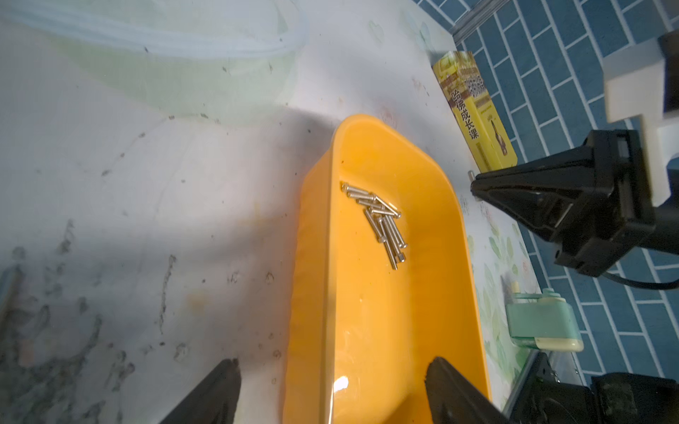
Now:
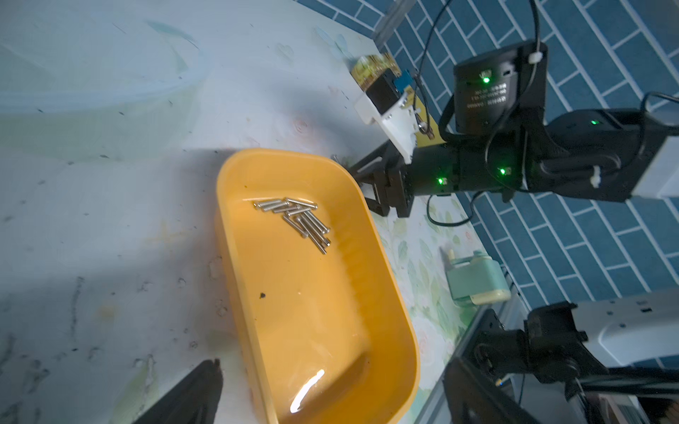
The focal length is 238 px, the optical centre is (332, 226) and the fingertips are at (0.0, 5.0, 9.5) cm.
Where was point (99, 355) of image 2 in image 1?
[185, 354]
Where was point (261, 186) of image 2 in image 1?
[354, 168]
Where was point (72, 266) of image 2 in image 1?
[165, 240]
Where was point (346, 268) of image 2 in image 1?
[413, 295]
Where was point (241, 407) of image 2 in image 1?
out of view
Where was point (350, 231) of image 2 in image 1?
[431, 254]
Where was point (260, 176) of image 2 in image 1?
[358, 154]
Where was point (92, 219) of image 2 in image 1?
[188, 189]
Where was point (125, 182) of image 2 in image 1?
[223, 150]
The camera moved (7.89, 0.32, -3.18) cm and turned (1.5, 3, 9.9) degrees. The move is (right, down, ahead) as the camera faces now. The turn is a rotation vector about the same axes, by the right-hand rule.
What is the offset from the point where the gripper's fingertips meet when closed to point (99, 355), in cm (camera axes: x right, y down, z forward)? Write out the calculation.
Same point in image 1: (185, 354)
Lens distortion: small
Corrected for the turn = (185, 354) rotated by (-1.5, -3, -9.9) degrees = (191, 392)
Shift in x = 191 − 99 = 92 px
Pixels from centre = 191 − 332 = -141 px
Depth = (focal length × move right − pixels from centre × move ahead) / shift = (238 × 7.89 − (-141) × (-3.18)) / 92 = (1877.82 − 448.38) / 92 = 1429.44 / 92 = 15.5 cm
Right of the camera ≈ -15.2 cm
Down from the camera ≈ 7.9 cm
From the fingertips = (right, down, depth) − fingertips = (-15.2, 7.9, 15.5) − (0.0, 5.0, 9.5) = (-15.2, 2.9, 6.0) cm
Between the fingers? no
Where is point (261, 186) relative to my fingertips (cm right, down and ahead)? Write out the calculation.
Same point in image 1: (354, 168)
Lens distortion: small
Corrected for the turn = (354, 168) rotated by (-1.5, -3, -9.9) degrees = (332, 173)
Shift in x = 332 − 261 = 71 px
Pixels from centre = 332 − 332 = 0 px
Depth = (focal length × move right − pixels from centre × move ahead) / shift = (238 × 7.89 − 0 × (-3.18)) / 71 = (1877.82 − 0) / 71 = 1877.82 / 71 = 26.4 cm
Right of the camera ≈ -7.8 cm
Down from the camera ≈ -4.2 cm
From the fingertips = (right, down, depth) − fingertips = (-7.8, -4.2, 26.4) − (0.0, 5.0, 9.5) = (-7.8, -9.2, 16.9) cm
Between the fingers? no
